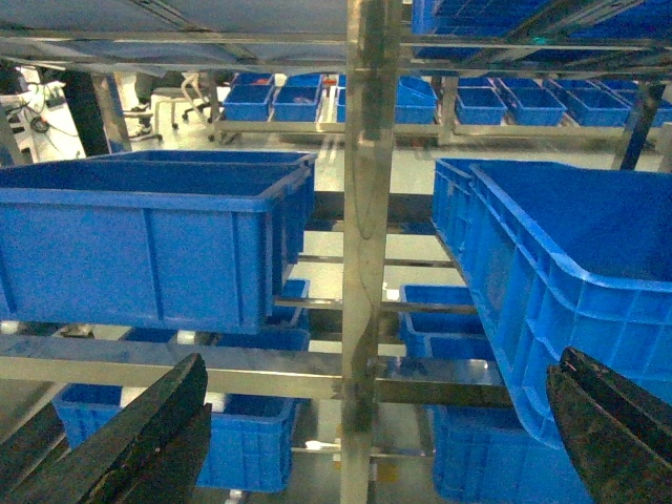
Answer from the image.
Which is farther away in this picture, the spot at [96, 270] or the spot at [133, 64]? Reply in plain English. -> Probably the spot at [133, 64].
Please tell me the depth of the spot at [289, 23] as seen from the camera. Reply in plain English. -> 487 millimetres.
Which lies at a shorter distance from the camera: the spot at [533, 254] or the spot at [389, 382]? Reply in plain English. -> Pretty sure it's the spot at [533, 254].
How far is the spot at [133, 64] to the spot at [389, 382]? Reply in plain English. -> approx 806 millimetres
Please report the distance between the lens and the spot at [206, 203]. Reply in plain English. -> About 453 millimetres.
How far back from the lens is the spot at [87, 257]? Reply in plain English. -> About 496 millimetres from the camera.
